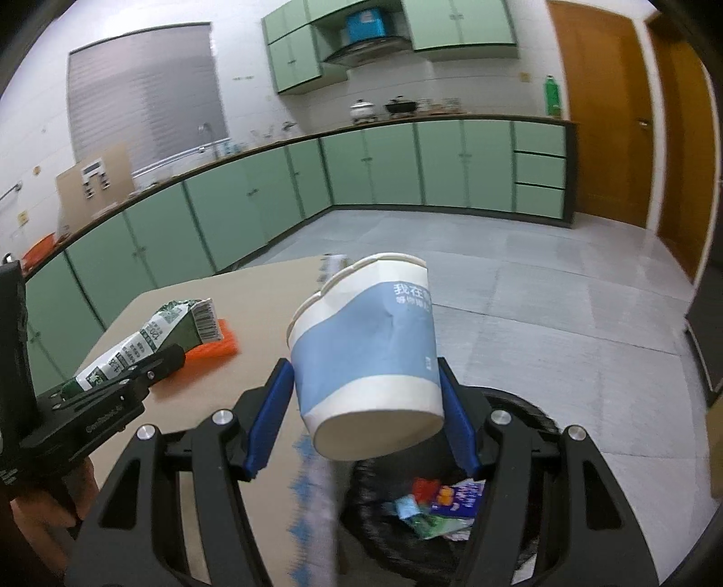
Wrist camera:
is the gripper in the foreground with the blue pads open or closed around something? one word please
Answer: closed
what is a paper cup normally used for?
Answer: it's normally used for holding a drink.
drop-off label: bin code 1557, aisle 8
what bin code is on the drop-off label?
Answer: the bin code is 1557.
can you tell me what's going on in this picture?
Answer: a gripper is holding a blue and white paper cup over a black-lined bin with wrappers in it, in a kitchen with green cabinets.
Depth ordering question: the paper cup seen at x=366, y=348 in front of the point at x=461, y=236 relative to the camera?
Answer: Yes.
The point at x=460, y=437 vs the black-lined trash bin seen at x=533, y=416, which is nearer the lens?
Answer: The point at x=460, y=437.
what is distance of the bin we see colourful wrappers seen at x=434, y=506 to the camera
A rough figure will do.
Answer: 17 in.
Depth estimate for the point at x=289, y=415, please. A rough figure will do.
Answer: 9 in.
